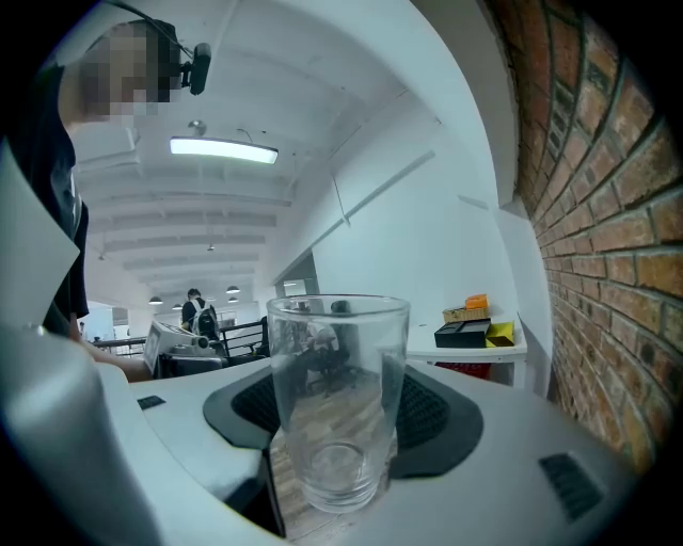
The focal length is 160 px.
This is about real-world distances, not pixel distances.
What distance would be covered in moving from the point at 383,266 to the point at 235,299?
6.421 m

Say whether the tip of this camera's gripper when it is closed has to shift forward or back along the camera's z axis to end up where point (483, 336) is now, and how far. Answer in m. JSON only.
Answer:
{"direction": "forward", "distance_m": 0.428}

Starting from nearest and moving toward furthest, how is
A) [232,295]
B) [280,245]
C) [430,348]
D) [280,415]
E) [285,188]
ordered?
1. [280,415]
2. [430,348]
3. [285,188]
4. [280,245]
5. [232,295]

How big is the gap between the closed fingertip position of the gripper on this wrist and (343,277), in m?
2.034

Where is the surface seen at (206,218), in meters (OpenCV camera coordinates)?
(-3.089, -1.290, 2.917)

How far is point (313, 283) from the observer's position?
4719mm

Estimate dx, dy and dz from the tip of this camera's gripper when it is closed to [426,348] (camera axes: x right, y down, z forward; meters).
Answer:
(0.461, 0.345, 0.663)

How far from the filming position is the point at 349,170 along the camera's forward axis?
5.805 feet

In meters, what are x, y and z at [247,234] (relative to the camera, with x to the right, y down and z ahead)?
(-2.859, -1.220, 4.358)

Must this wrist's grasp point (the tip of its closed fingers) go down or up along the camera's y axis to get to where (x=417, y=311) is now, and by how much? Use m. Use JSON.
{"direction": "down", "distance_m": 0.285}

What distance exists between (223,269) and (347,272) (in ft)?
17.388

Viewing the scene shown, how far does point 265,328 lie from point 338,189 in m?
2.695

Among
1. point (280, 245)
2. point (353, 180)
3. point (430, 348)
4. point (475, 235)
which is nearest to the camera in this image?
point (430, 348)

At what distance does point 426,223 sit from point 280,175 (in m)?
2.604

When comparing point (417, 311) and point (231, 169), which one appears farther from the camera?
point (231, 169)

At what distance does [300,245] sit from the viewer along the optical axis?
2919mm

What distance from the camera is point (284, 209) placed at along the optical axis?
11.180 feet

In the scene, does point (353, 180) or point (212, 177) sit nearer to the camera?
point (353, 180)

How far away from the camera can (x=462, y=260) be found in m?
1.032

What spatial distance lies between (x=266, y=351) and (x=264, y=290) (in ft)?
11.876

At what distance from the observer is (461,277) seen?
1049mm

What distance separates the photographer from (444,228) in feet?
3.649

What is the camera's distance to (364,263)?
71.72 inches

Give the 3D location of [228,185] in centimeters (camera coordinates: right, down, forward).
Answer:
(-198.8, -157.5, 226.9)

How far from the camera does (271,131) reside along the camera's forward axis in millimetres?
1508

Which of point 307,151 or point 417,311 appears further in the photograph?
point 307,151

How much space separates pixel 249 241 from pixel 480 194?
5.288 metres
